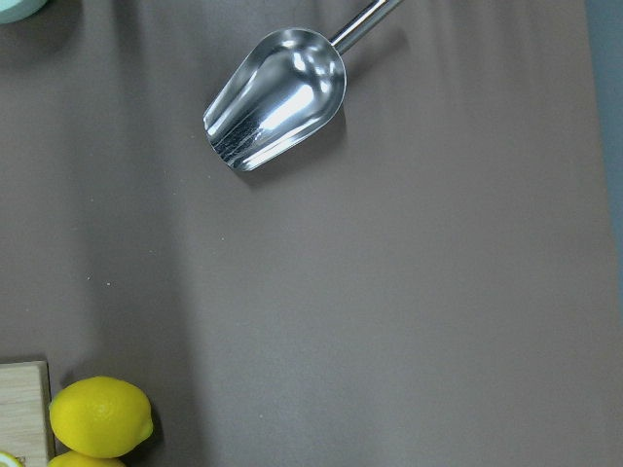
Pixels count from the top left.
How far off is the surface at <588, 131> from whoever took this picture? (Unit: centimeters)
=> 46.9 cm
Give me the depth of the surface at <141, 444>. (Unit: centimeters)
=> 43.4 cm
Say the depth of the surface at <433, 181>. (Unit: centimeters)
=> 45.7 cm
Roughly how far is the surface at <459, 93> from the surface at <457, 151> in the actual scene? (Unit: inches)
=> 2.3 in
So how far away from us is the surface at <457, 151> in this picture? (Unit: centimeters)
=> 45.9 cm
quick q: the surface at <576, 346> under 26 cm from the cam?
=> no
